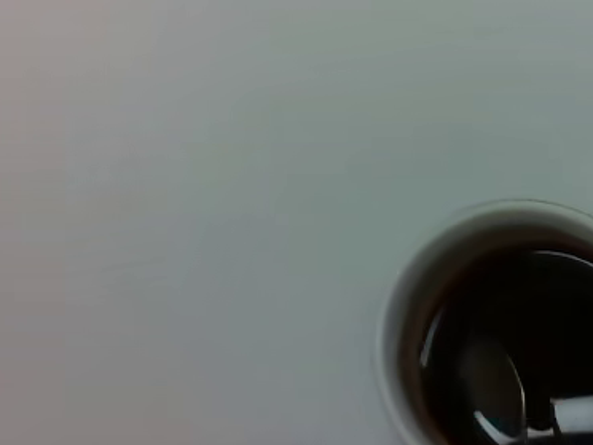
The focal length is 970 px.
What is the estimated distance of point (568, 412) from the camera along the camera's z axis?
298 mm

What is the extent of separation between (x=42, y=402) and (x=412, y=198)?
0.544 ft

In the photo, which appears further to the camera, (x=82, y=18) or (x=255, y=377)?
(x=82, y=18)

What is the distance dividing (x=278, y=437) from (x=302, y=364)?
28 mm

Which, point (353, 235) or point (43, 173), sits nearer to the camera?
point (353, 235)

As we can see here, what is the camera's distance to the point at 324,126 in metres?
0.38

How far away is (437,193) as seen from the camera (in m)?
0.36

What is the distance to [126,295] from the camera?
0.39 metres

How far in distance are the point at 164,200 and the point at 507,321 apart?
0.15m

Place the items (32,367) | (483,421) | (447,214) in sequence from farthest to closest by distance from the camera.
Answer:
(32,367), (447,214), (483,421)

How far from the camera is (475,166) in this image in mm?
353

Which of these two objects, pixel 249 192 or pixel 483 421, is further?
pixel 249 192

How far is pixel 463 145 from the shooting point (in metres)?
0.36

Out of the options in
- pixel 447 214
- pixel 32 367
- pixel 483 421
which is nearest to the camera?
pixel 483 421

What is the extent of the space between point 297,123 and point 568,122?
0.10 metres

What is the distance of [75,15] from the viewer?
1.378 feet

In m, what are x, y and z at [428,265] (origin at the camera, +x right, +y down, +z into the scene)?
(0.037, 0.012, 0.275)

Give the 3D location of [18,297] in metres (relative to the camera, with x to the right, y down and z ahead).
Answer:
(-0.112, 0.030, 0.404)

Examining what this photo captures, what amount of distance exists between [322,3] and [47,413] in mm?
194

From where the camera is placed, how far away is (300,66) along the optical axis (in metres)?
0.38

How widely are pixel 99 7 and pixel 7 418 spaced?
0.565 feet

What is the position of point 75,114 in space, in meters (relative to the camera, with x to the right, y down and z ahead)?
(-0.091, -0.045, 0.411)

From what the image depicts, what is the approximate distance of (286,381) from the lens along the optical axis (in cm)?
36.1
